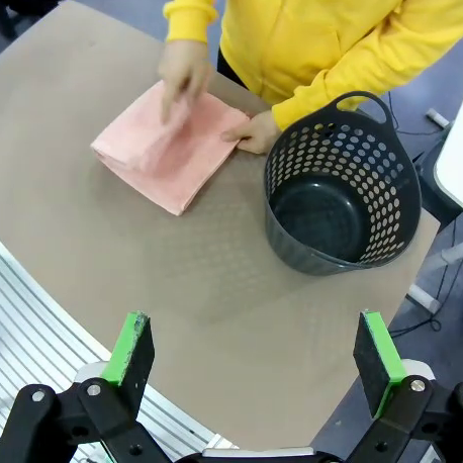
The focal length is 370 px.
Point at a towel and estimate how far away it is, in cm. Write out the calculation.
Location: (169, 160)
Opposite edges: (131, 105), (213, 171)
Size in pixels = √((213 − 131)² + (171 − 105)²) = 105 px
True size ≈ 20.5 cm
Depth = focal length × true size ÷ size in pixels = 370 × 20.5 ÷ 105 = 72.2 cm
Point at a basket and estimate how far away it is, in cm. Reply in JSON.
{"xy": [342, 185], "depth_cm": 68.6}
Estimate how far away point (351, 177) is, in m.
0.65
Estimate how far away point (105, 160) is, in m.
0.66
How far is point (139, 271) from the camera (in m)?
0.65
